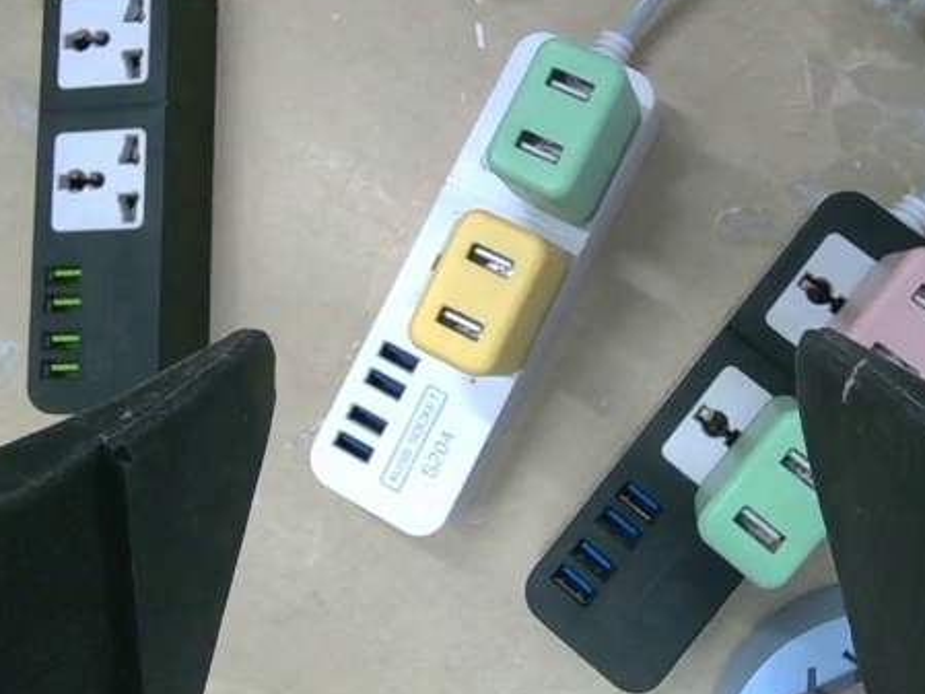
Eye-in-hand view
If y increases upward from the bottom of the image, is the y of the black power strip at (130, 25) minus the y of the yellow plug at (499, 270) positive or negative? Positive
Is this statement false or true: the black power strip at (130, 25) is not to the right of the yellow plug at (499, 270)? True
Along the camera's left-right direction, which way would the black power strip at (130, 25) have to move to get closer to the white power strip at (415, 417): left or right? Right
